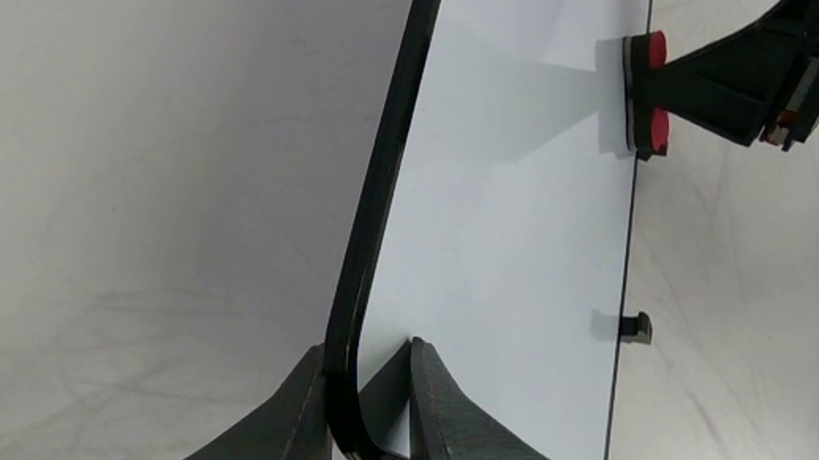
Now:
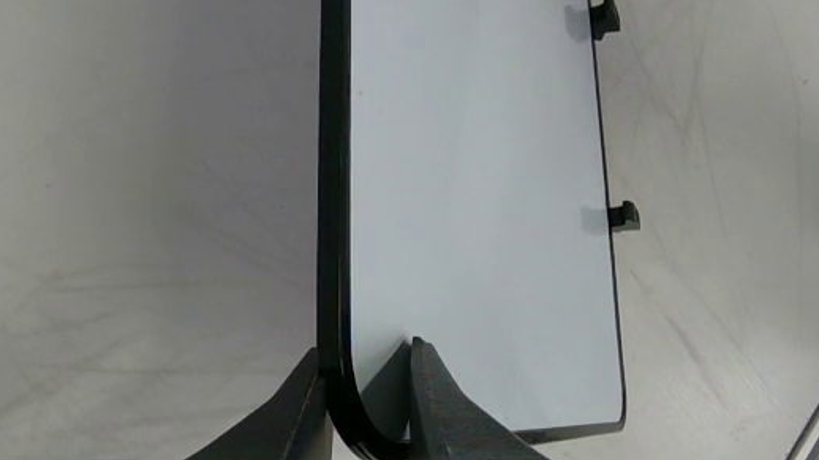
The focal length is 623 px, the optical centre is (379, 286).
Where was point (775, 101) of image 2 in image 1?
[798, 192]
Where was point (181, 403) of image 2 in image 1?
[216, 431]
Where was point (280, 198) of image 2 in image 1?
[328, 241]
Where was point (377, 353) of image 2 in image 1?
moved
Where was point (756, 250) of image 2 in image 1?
[775, 333]
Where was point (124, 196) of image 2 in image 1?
[183, 226]
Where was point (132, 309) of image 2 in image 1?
[179, 334]
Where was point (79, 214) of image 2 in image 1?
[140, 239]
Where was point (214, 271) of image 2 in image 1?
[260, 305]
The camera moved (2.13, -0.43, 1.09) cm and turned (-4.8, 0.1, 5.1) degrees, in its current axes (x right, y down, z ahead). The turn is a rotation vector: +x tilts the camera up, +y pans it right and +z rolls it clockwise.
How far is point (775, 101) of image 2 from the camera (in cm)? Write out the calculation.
Match in image 1: (798, 192)
Lens distortion: small
With the camera's turn undone = (798, 192) rotated by (4.8, -0.1, -5.1) degrees = (792, 100)
Disparity in x = 792 − 775 = 17 px
Pixels from centre = 792 − 379 = 413 px
Depth = (focal length × move right − pixels from centre × move ahead) / disparity = (623 × 2.13 − 413 × 1.09) / 17 = (1326.99 − 450.17) / 17 = 876.82 / 17 = 51.6 cm
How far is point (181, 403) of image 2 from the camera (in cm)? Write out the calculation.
Match in image 1: (216, 431)
Lens distortion: small
With the camera's turn undone = (216, 431) rotated by (4.8, -0.1, -5.1) degrees = (229, 391)
Disparity in x = 229 − 181 = 48 px
Pixels from centre = 229 − 379 = -150 px
Depth = (focal length × move right − pixels from centre × move ahead) / disparity = (623 × 2.13 − (-150) × 1.09) / 48 = (1326.99 − (-163.5)) / 48 = 1490.49 / 48 = 31.1 cm
